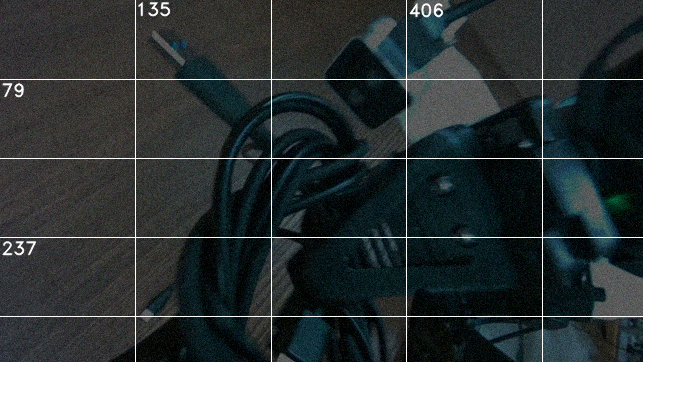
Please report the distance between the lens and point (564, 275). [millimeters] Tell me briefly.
The camera is separated from point (564, 275) by 121 millimeters.

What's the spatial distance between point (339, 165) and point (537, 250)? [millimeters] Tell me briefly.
Point (339, 165) and point (537, 250) are 77 millimeters apart.

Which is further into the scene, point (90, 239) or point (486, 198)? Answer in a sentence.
Ranking point (90, 239) and point (486, 198) by depth, the farther comes out as point (90, 239).

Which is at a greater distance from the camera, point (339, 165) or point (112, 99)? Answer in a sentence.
Looking at point (339, 165) and point (112, 99), the one further back is point (112, 99).

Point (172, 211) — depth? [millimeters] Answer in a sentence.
From the look of it, point (172, 211) is 312 millimeters from the camera.

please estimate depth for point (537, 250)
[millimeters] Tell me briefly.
Point (537, 250) is at a depth of 125 millimeters.

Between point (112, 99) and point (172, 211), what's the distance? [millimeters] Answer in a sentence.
Taking depth into account, point (112, 99) and point (172, 211) are 114 millimeters apart.

